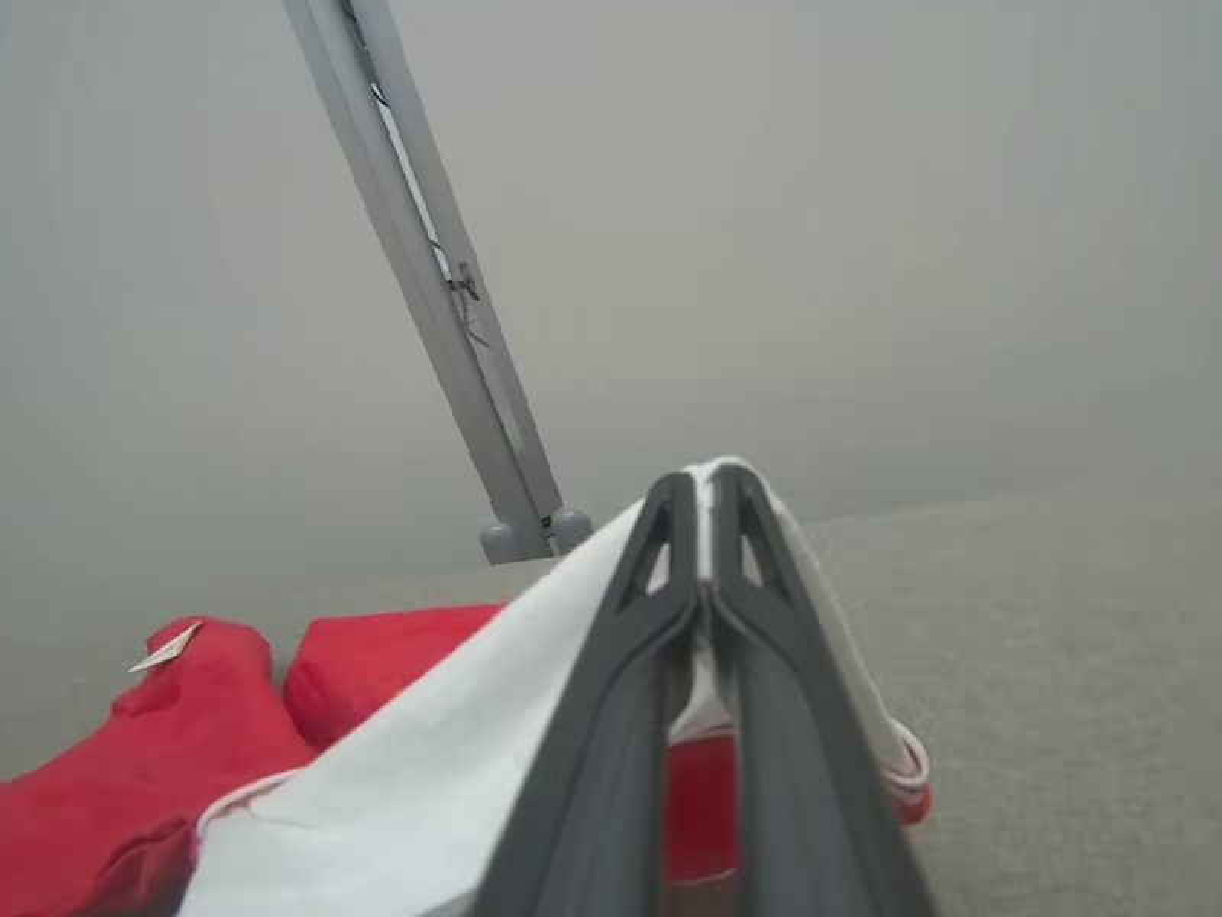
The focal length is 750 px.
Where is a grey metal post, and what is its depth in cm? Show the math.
Location: (434, 262)
Edges: (362, 194), (442, 164)
Apparent size = √((442 − 362)² + (194 − 164)²) = 85 px
Actual size ≈ 7.4 cm
Depth = focal length × actual size ÷ apparent size = 750 × 7.4 ÷ 85 = 65.3 cm
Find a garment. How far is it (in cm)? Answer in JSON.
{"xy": [61, 842], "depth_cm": 25.8}
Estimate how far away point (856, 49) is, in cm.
55.7
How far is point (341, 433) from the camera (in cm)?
74.0
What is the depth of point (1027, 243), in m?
0.599
